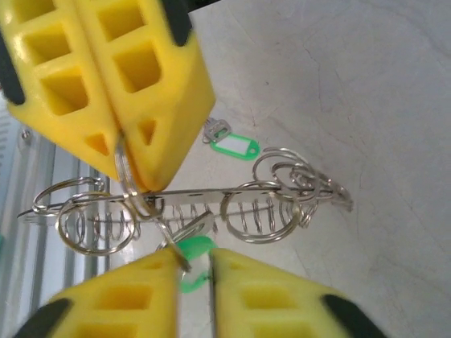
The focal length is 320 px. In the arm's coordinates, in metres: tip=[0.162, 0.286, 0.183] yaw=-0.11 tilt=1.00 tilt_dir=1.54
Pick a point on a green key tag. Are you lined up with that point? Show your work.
Green key tag: pixel (239, 146)
Where the gripper would land if lowered straight down: (220, 307)
Offset right in the image ≈ 0.025 m
Offset up in the image ≈ 0.138 m
Image right, in the arm's axes = (cos(yaw), sin(yaw)) = (cos(-0.11), sin(-0.11)) = (0.994, -0.110)
Image up, in the arm's axes = (-sin(yaw), cos(yaw)) = (0.110, 0.994)
Move = offset right × image right + offset up × image up = 0.025 × (0.994, -0.110) + 0.138 × (0.110, 0.994) = (0.040, 0.134) m
New position = tip + move = (0.162, 0.286) + (0.040, 0.134) = (0.202, 0.420) m
Distance to move = √(0.040² + 0.134²) = 0.140 m
Lined up (within 0.02 m)? 0.140 ≥ 0.02, so no
